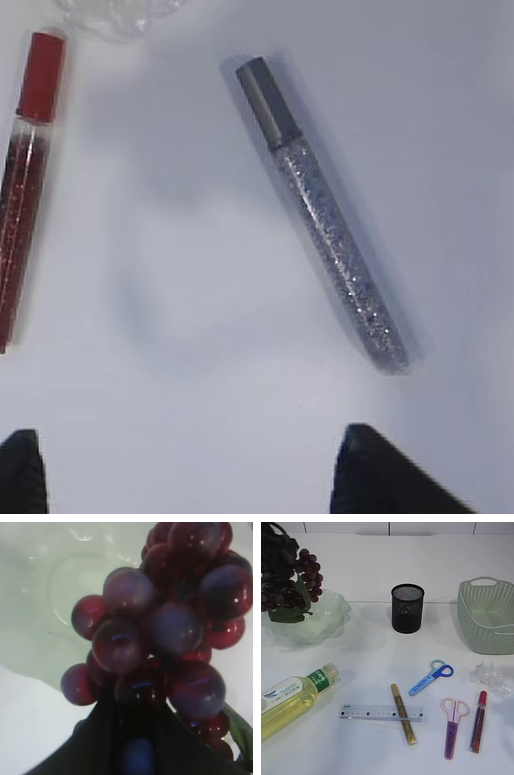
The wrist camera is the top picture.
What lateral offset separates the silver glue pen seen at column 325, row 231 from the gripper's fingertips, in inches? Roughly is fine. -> 2in right.
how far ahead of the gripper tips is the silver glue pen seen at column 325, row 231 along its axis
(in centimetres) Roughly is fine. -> Around 14cm.
